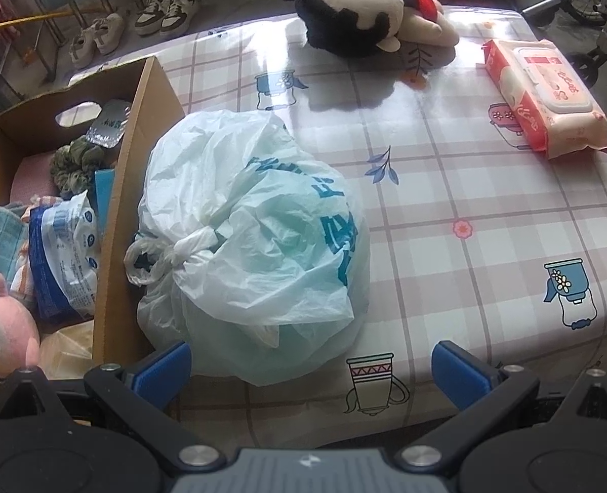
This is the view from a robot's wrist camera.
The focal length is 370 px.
The estimated depth of the spot at (256, 297) from the camera is 21.6 centimeters.
The photo places the spot at (28, 311) at a depth of 35.3 centimeters.
Comparing the spot at (422, 312) and the spot at (295, 294), the more distant object is the spot at (422, 312).
Of the spot at (409, 428) and the spot at (217, 269), the shallower in depth is the spot at (217, 269).
The Euclidean distance from the spot at (295, 294) to the spot at (256, 297) measures 2.3 centimeters.
Measured from the camera, the spot at (346, 284) is 23.5 centimeters away.
The direct distance between the spot at (28, 311) and the spot at (409, 428) works out to 44.7 centimeters.
